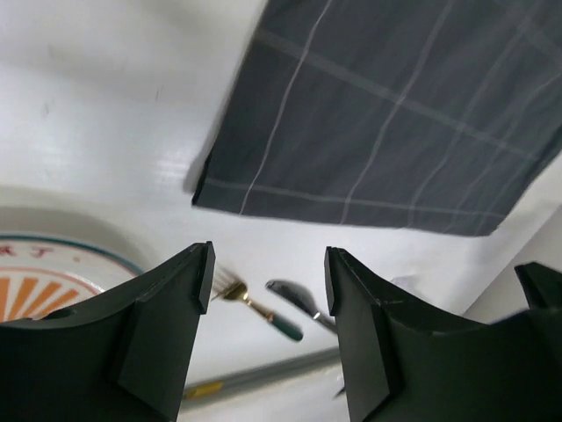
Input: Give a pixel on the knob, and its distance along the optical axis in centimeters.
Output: I'd need a view that shows the knob, and this one doesn't.
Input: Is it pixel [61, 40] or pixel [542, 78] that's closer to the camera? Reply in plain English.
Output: It looks like pixel [61, 40] is nearer.
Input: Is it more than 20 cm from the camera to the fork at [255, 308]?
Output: Yes.
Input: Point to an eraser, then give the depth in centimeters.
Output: I can't see the eraser here.
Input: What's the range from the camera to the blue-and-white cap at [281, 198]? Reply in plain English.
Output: There isn't a blue-and-white cap in this view.
